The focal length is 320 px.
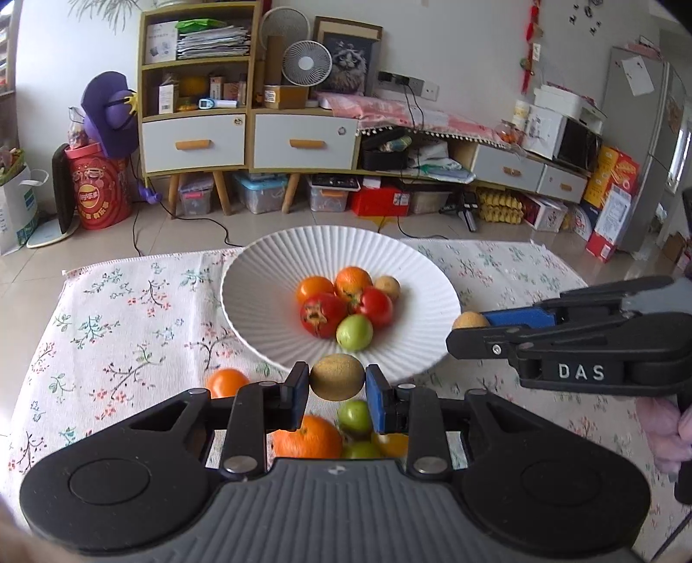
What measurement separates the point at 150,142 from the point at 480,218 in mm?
1414

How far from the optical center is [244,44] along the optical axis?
28.83 inches

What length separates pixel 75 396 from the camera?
0.19 meters

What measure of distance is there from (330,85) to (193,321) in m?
1.19

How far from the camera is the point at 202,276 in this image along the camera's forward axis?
318 millimetres

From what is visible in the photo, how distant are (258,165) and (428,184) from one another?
2.201ft

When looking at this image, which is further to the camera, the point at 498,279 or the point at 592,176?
the point at 592,176

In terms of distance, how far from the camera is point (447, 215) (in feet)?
4.47

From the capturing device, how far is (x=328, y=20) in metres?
0.90

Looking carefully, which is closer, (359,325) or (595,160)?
(359,325)

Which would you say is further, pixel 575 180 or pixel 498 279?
pixel 575 180

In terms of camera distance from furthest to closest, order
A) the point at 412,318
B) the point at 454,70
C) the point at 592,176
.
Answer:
the point at 592,176 → the point at 454,70 → the point at 412,318

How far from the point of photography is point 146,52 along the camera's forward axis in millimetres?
663

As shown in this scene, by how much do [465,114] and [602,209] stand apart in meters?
1.04

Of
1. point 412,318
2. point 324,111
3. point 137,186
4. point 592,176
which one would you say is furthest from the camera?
point 592,176

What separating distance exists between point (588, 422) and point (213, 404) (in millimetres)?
322

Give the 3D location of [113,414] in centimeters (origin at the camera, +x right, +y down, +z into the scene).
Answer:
(-16.7, 8.8, 18.8)

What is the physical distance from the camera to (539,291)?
1.265ft

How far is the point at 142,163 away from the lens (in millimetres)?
871

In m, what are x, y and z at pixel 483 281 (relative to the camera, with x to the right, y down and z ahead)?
(0.191, -0.019, 0.389)

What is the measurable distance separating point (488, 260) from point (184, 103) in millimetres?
1035

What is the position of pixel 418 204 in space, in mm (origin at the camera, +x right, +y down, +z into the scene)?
(348, -388, 1294)

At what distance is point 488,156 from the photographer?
1.17 meters
